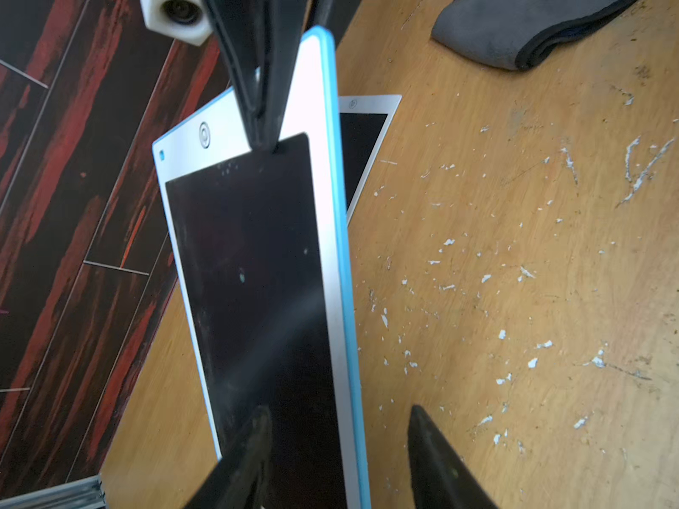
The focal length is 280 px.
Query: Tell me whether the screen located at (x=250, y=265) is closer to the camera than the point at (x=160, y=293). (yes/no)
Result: yes
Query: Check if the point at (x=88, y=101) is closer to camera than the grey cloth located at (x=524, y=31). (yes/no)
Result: no
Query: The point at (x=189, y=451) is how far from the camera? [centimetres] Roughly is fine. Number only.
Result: 43
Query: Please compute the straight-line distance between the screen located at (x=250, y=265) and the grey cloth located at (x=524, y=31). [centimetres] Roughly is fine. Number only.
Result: 34
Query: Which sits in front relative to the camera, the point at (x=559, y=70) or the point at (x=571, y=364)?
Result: point at (x=571, y=364)
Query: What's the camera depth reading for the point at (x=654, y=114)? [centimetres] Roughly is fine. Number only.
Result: 23
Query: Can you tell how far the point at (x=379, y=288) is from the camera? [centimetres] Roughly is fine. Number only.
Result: 32
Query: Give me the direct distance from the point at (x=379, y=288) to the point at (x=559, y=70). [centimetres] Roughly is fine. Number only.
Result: 26
